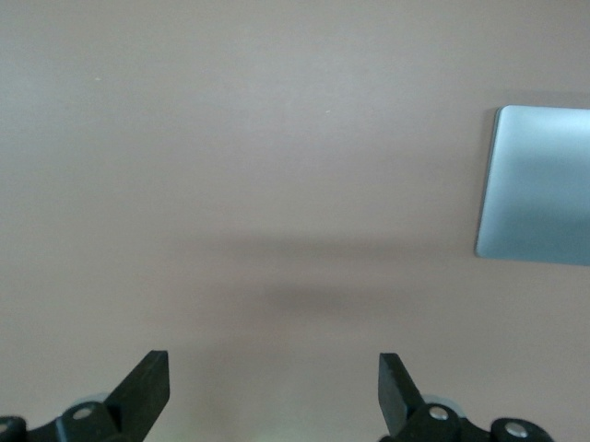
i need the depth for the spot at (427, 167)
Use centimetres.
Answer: 49.5 centimetres.
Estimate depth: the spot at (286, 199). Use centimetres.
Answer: 51.5 centimetres.
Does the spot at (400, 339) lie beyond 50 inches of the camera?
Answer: No.
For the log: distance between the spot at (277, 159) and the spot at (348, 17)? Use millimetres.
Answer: 208 millimetres.
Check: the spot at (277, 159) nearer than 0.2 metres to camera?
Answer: No.
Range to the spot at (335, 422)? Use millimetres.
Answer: 579 millimetres.
